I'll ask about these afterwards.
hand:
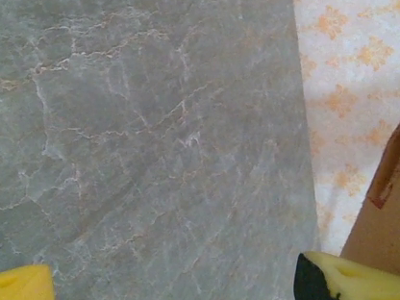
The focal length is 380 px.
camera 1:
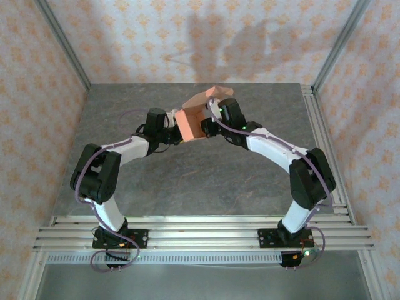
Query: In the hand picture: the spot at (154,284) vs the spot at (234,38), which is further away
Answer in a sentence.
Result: Comparing the spot at (234,38) and the spot at (154,284), the more distant object is the spot at (234,38).
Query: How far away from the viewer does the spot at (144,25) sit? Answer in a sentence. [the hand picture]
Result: Measured from the camera, the spot at (144,25) is 10.6 inches away.
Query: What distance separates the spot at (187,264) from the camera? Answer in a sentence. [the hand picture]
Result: The distance between the lens and the spot at (187,264) is 11.9 inches.
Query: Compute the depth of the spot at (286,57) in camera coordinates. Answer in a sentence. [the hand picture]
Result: Looking through the camera, the spot at (286,57) is about 21.6 inches away.
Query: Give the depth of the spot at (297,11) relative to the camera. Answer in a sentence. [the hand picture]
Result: From the lens, the spot at (297,11) is about 27.7 inches away.
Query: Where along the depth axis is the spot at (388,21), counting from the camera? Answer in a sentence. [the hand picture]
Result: The distance between the camera and the spot at (388,21) comes out to 24.9 inches.
